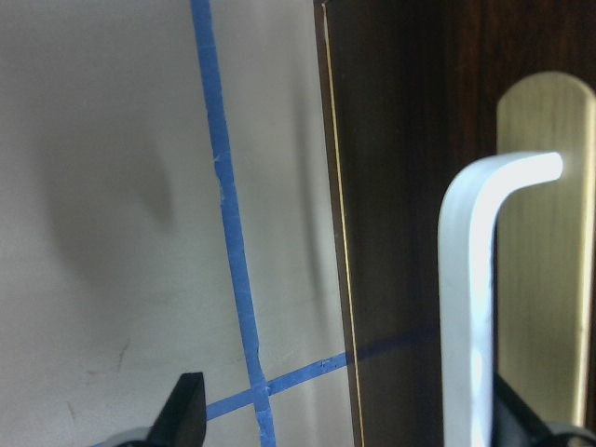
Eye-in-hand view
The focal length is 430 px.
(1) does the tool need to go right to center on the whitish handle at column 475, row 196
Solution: yes
